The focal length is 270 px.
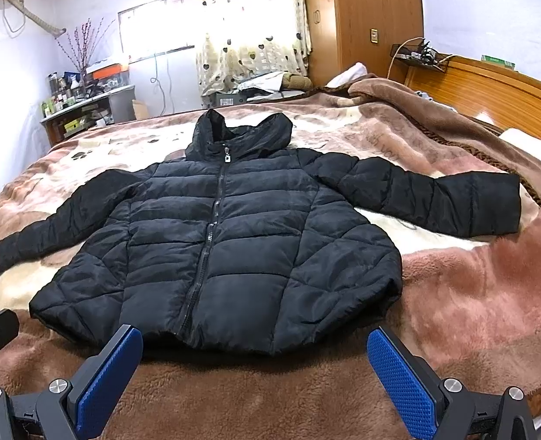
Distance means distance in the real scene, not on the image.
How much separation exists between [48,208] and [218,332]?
0.677 m

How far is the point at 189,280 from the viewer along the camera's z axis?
321mm

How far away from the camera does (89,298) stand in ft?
0.914

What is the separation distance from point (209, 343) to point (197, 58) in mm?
2111

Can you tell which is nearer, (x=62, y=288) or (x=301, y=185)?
(x=62, y=288)

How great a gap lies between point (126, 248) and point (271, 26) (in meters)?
2.101

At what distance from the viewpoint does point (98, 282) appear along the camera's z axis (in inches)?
12.02

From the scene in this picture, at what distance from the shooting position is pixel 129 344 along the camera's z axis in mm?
92

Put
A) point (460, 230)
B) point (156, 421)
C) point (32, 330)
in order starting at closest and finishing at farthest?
point (156, 421) < point (32, 330) < point (460, 230)

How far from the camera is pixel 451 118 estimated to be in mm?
635

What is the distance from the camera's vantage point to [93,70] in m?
1.582

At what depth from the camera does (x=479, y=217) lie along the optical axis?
39.2cm

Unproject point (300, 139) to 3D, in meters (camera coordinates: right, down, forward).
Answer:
(0.095, -0.257, 0.829)

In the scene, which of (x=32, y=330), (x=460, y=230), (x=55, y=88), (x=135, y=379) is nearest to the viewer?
(x=135, y=379)

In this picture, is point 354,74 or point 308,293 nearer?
point 308,293

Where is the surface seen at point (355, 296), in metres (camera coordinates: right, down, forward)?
(0.078, 0.067, 0.227)

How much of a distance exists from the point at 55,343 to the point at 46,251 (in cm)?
28.5

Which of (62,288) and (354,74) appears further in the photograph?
(354,74)

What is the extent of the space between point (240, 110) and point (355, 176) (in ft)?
2.956

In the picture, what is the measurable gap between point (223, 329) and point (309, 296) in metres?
0.094

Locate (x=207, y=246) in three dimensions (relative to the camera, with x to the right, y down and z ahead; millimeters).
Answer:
(-93, 39, 389)

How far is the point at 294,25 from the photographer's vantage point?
1.664 metres

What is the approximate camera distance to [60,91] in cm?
157.9
